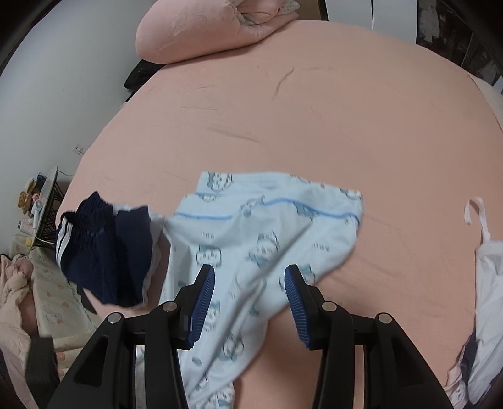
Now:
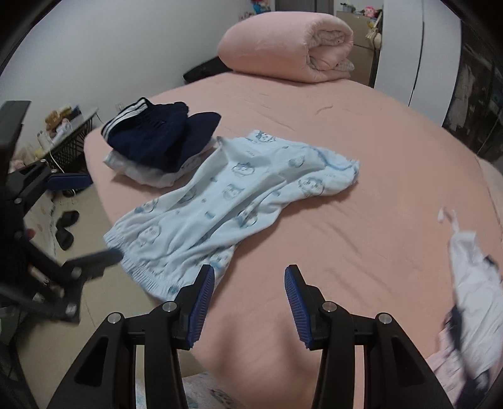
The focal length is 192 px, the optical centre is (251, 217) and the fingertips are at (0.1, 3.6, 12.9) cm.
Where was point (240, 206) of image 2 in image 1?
[223, 339]
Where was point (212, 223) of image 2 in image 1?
[203, 368]
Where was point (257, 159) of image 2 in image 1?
[219, 241]
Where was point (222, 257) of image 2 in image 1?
[227, 394]
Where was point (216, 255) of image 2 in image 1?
[221, 394]
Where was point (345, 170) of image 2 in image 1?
[342, 222]
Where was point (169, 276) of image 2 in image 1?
out of view
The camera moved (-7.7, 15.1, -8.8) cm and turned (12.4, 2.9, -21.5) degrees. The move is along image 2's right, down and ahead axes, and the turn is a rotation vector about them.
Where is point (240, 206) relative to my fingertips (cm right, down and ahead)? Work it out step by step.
Same point in image 1: (223, 339)
Lens distortion: too large to triangulate
Depth by eye ~ 22.4 cm
Right of the camera = (x - centre x) * depth / focal length = (240 - 251) * 22.4 / 192 = -1.3 cm
Down from the camera = (y - centre y) * depth / focal length = (206 - 217) * 22.4 / 192 = -1.3 cm
Offset = (right, down, depth) - fingertips = (-1.3, -1.3, 22.4) - (0.1, 3.6, 12.9) = (-1.4, -4.9, 9.5) cm
Between the fingers? no
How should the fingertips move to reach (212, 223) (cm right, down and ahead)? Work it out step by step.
Same point in image 1: (203, 368)
Lens distortion: too large to triangulate
Depth by eye ~ 20.3 cm
Right of the camera = (x - centre x) * depth / focal length = (212 - 251) * 20.3 / 192 = -4.1 cm
Down from the camera = (y - centre y) * depth / focal length = (223 - 217) * 20.3 / 192 = 0.6 cm
Offset = (right, down, depth) - fingertips = (-4.1, 0.6, 20.3) - (0.1, 3.6, 12.9) = (-4.2, -3.0, 7.4) cm
Between the fingers? no
